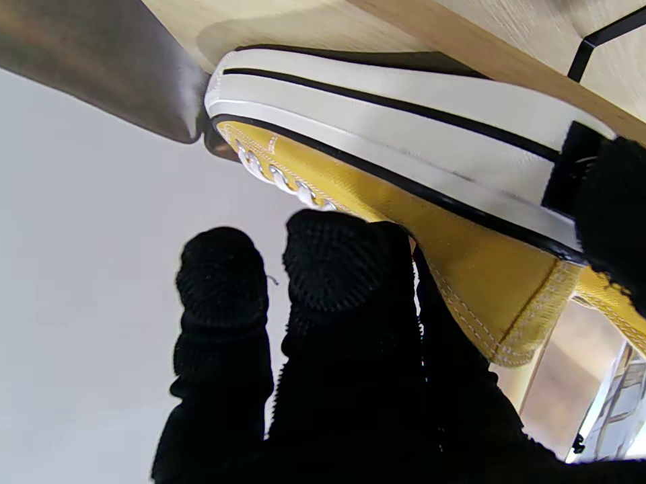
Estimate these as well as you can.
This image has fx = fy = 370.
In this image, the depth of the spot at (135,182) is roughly 272 millimetres.
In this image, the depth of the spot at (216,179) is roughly 296 millimetres.
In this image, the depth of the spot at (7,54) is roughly 227 millimetres.
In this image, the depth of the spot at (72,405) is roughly 277 millimetres.
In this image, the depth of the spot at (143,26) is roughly 256 millimetres.
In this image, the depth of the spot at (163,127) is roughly 269 millimetres.
